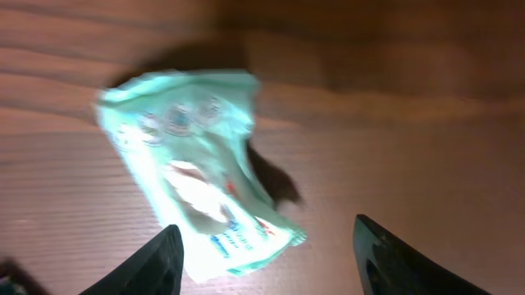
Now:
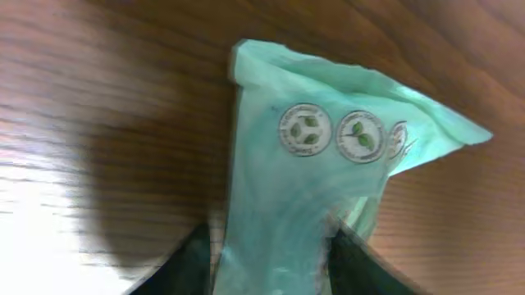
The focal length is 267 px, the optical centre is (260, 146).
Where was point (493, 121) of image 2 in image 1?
[400, 124]
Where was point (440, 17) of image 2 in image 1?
[285, 64]
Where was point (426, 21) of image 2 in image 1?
[270, 73]
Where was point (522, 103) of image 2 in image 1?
[442, 95]
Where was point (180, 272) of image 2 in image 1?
on the gripper
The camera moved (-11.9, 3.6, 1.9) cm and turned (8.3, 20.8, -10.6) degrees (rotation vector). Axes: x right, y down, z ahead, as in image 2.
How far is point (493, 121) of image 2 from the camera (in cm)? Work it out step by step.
Match in image 1: (400, 124)
Lens distortion: small
Without the rotation = (400, 124) rotated by (-8.3, -20.8, 10.6) degrees = (291, 178)
Shift in x = 291 − 493 = -202 px
Pixels from centre = 291 − 260 = 31 px
Depth = (focal length × move right − pixels from centre × move ahead) / shift = (267 × (-11.9) − 31 × 1.9) / (-202) = (-3177.3 − 58.9) / (-202) = -3236.2 / (-202) = 16.0 cm
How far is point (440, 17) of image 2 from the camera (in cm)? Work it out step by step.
Match in image 1: (285, 64)
Lens distortion: small
Without the rotation = (285, 64) rotated by (-8.3, -20.8, 10.6) degrees = (199, 100)
Shift in x = 199 − 440 = -241 px
Pixels from centre = 199 − 260 = -61 px
Depth = (focal length × move right − pixels from centre × move ahead) / shift = (267 × (-11.9) − (-61) × 1.9) / (-241) = (-3177.3 − (-115.9)) / (-241) = -3061.4 / (-241) = 12.7 cm
